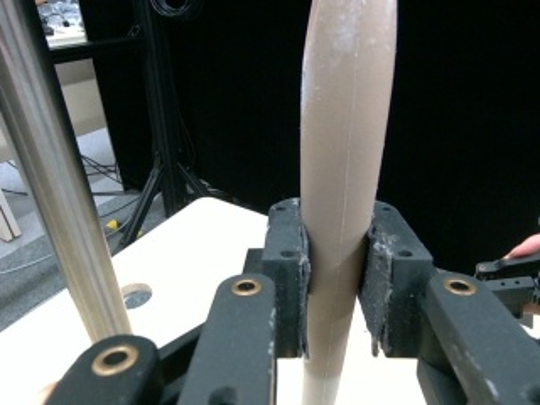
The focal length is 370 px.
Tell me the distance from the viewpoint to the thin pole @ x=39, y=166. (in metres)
0.117 metres.
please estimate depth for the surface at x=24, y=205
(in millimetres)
Its depth is about 1821 millimetres.
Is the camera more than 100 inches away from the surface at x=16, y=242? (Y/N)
N.
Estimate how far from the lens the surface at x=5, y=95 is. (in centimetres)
The depth is 10.6 centimetres.
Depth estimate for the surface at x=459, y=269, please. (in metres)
The depth is 1.177 metres.
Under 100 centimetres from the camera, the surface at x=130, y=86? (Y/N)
N.
